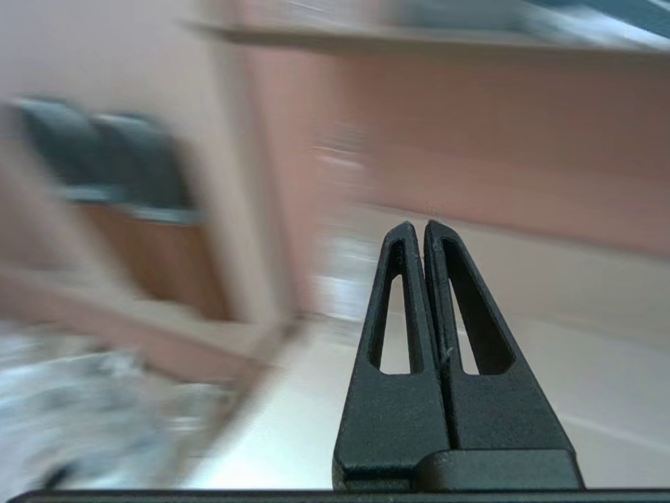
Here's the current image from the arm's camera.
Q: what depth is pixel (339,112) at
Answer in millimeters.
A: 455 millimeters
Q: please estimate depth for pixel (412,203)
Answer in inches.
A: 19 inches
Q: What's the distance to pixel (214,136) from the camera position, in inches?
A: 20 inches
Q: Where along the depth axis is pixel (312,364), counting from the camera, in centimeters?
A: 49 centimeters
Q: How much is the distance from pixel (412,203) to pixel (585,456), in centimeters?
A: 28 centimeters
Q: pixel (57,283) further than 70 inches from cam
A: nope
